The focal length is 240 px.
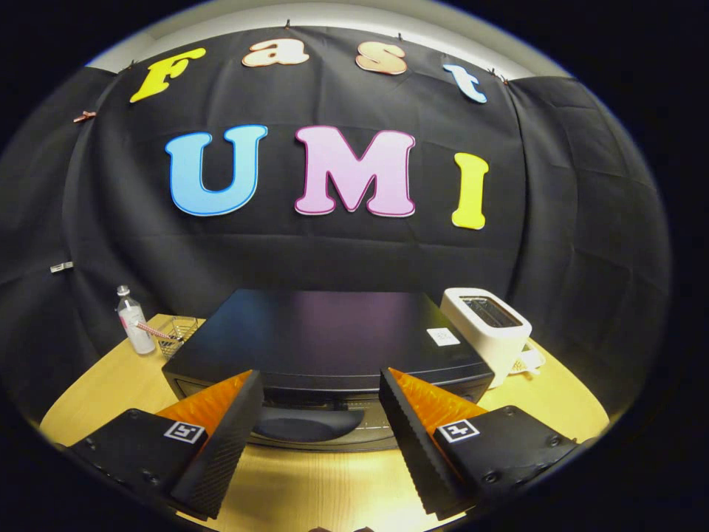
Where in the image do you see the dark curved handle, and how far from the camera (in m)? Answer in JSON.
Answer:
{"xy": [306, 422], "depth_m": 0.151}

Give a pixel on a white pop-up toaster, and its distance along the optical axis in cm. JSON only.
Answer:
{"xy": [488, 325], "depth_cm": 34.2}

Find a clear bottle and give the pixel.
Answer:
[130, 319]

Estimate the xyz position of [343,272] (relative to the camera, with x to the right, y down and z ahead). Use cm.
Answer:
(-3.4, 2.1, 72.2)

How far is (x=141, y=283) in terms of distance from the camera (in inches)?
22.06

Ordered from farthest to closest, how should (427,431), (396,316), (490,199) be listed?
(490,199), (396,316), (427,431)

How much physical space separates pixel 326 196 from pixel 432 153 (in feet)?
1.30

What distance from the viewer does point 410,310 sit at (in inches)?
12.50

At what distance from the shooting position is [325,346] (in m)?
0.23

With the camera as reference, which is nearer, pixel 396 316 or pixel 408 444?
pixel 408 444

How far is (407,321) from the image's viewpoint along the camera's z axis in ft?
0.93

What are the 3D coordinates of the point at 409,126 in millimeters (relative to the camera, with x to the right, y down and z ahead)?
(197, -517, 650)

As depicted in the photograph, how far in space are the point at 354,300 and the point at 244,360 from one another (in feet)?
0.61

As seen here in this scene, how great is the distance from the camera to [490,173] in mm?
754

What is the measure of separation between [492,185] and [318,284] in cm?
77.2

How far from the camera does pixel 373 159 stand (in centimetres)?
65.3

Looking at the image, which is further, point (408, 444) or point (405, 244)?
point (405, 244)

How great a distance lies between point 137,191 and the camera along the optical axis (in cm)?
47.8

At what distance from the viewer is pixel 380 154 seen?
0.65m

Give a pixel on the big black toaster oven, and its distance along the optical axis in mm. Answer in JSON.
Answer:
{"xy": [321, 336], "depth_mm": 242}

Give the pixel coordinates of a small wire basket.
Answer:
(182, 332)

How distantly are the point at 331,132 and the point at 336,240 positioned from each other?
1.227 ft
